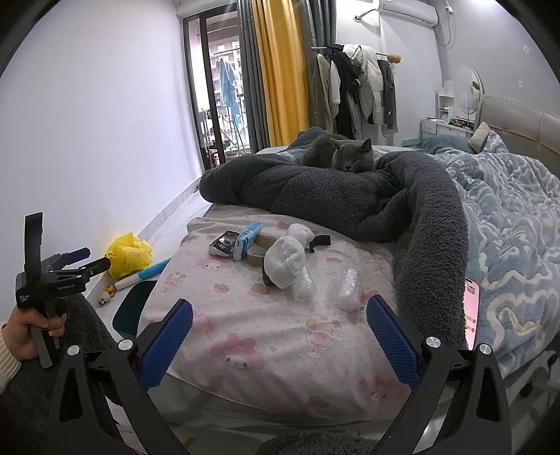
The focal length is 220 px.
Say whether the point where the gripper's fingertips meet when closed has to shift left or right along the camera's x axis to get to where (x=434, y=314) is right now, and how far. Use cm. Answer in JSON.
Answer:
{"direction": "right", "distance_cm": 15.9}

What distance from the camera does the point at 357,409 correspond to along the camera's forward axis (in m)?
0.20

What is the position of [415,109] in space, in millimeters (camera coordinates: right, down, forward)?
(1522, -1420, 1752)

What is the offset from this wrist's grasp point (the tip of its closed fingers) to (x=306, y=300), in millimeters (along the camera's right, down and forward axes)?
(37, 57, 171)

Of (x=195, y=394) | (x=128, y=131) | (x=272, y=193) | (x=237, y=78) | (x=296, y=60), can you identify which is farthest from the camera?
(x=237, y=78)

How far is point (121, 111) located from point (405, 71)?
2699 millimetres

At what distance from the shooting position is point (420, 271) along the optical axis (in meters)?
0.20

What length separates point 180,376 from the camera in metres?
0.24

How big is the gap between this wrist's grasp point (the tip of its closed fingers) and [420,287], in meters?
0.17

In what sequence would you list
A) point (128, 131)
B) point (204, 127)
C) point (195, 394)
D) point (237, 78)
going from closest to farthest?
1. point (195, 394)
2. point (128, 131)
3. point (204, 127)
4. point (237, 78)

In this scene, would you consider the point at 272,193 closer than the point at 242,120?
Yes

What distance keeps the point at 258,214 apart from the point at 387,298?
0.39 meters

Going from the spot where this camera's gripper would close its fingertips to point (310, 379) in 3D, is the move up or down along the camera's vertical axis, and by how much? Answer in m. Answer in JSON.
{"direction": "down", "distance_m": 0.135}

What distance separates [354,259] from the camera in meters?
0.37

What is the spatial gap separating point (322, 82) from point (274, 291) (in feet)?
6.18

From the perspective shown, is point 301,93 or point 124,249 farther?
point 301,93

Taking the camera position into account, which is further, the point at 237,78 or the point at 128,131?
the point at 237,78

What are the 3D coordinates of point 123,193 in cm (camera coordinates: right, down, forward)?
(-108.3, -29.4, 118.6)

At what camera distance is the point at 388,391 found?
19.0 cm

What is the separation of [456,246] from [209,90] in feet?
8.81

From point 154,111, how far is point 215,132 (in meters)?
0.95

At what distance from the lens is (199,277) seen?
35.9 cm

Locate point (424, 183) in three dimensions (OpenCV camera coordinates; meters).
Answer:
(0.218, -0.080, 0.266)

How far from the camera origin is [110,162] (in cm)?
102.5

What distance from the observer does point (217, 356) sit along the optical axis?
240 millimetres

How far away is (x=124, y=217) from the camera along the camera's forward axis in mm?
1200

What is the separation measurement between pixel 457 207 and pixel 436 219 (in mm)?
42
